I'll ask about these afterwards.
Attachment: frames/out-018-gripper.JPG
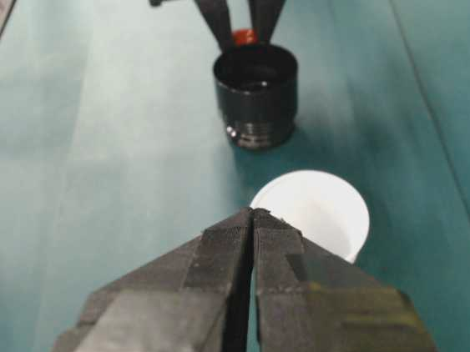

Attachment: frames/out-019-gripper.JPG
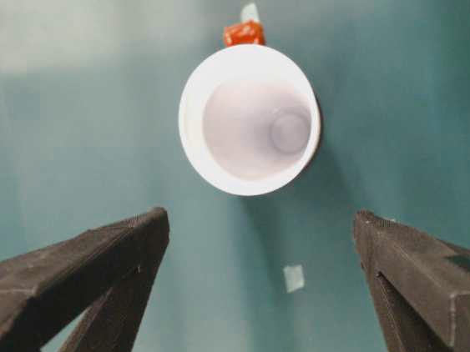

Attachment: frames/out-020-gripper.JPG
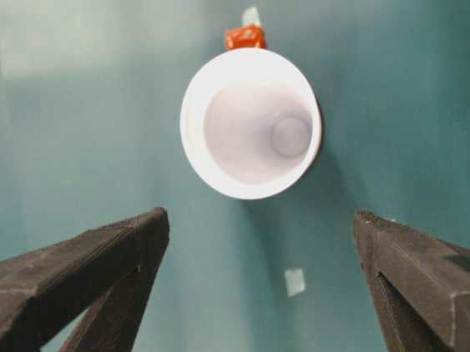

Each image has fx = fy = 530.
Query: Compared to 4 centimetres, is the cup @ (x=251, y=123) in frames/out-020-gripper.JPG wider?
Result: Yep.
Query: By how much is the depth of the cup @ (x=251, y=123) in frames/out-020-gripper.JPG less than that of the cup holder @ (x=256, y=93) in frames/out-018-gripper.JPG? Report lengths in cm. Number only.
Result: 5.6
